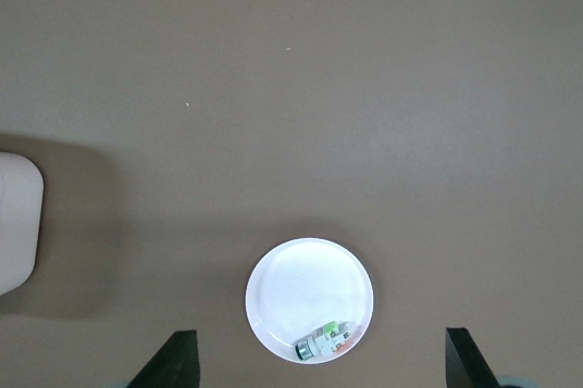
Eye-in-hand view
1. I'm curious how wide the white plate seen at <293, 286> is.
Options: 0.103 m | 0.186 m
0.186 m
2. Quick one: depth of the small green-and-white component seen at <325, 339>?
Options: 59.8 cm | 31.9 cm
59.8 cm
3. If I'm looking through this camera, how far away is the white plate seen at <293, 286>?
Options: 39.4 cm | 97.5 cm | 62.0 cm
62.0 cm
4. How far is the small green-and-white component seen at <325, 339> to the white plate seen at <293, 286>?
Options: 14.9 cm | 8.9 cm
8.9 cm
